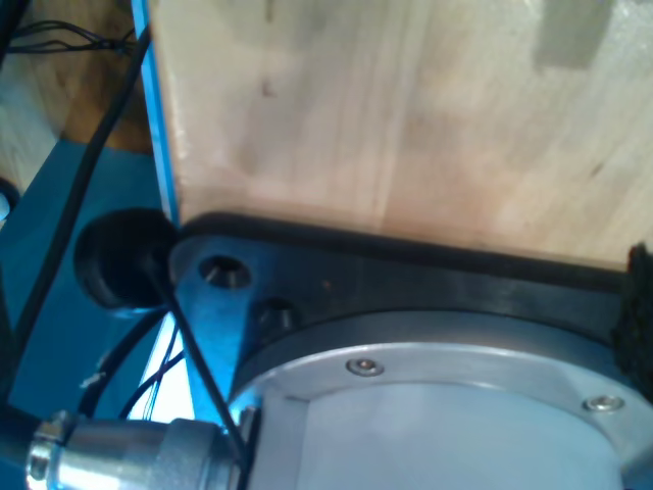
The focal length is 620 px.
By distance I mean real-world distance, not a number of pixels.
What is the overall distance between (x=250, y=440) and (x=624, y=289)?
0.287 ft

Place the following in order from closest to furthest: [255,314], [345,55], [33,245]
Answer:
[345,55], [255,314], [33,245]

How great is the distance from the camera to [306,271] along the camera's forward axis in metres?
0.127

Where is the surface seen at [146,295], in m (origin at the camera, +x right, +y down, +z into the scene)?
(-0.040, 0.010, 0.139)

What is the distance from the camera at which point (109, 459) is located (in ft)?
0.477

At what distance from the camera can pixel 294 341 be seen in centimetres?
14.0

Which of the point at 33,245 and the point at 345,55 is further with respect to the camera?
the point at 33,245

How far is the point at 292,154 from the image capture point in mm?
112

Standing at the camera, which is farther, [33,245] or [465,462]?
[33,245]

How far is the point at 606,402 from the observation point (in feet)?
0.464

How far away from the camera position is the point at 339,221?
0.402ft

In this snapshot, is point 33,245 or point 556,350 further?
point 33,245

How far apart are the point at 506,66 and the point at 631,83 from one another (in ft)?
0.061

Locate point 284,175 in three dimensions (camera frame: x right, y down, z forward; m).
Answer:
(-0.007, -0.014, 0.116)

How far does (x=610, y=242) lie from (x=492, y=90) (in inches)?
1.63

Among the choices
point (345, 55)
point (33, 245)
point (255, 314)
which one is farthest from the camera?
point (33, 245)

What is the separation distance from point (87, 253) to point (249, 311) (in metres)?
0.037

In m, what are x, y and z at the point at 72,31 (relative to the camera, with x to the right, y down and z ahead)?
(-0.440, -0.382, 1.099)

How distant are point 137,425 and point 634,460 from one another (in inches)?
4.96

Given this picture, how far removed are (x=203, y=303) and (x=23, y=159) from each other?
1371 mm

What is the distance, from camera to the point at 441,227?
120mm

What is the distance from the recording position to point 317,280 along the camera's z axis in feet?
0.422

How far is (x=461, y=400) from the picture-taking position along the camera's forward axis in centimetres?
13.4
